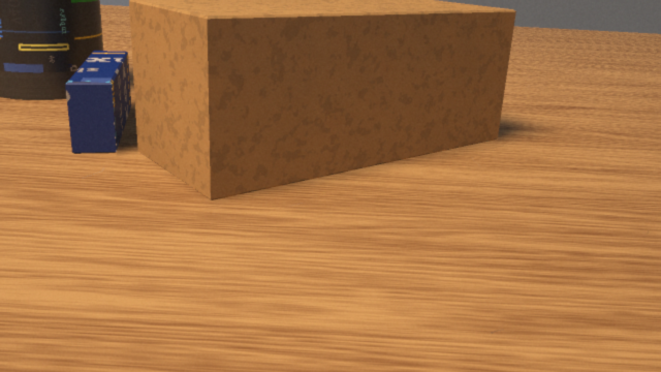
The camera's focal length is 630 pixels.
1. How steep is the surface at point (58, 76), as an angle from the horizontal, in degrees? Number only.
89
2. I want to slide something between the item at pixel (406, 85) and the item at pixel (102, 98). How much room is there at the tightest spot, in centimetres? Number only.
0.9
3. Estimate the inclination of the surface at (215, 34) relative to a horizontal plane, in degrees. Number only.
90
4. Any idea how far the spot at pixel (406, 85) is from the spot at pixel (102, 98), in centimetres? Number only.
12.2
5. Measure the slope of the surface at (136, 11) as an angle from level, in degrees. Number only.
90
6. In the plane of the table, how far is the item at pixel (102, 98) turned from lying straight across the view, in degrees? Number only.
78
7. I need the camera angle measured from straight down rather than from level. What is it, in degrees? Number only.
70
